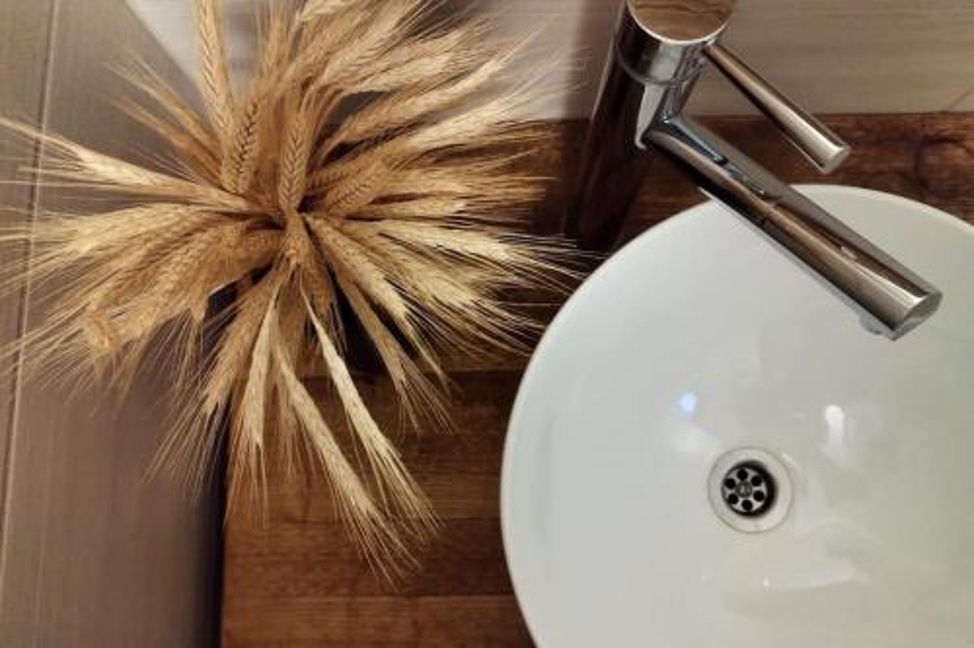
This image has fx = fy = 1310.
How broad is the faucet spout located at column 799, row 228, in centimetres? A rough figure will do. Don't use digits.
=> Three centimetres.
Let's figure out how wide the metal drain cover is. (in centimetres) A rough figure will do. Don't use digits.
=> Six centimetres.
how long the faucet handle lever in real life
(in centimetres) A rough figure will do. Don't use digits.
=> Nine centimetres.
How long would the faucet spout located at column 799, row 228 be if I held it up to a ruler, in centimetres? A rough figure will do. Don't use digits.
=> Seventeen centimetres.
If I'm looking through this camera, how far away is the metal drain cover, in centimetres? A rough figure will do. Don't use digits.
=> Ninety-three centimetres.
